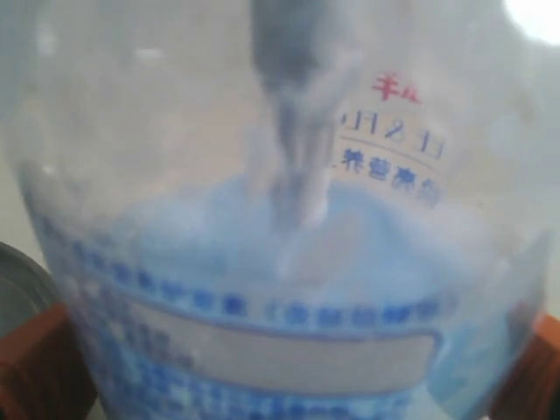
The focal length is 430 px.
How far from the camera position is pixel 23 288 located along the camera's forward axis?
225 mm

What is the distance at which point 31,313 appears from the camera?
21.4cm

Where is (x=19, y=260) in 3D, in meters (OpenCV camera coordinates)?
(-0.139, 0.036, 0.233)

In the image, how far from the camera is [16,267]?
232 mm

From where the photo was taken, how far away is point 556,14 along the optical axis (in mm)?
359

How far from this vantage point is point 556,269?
25.8cm

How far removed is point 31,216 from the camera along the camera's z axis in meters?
0.297

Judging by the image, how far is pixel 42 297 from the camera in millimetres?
216

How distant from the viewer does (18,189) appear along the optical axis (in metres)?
0.314

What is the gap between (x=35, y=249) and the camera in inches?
10.41
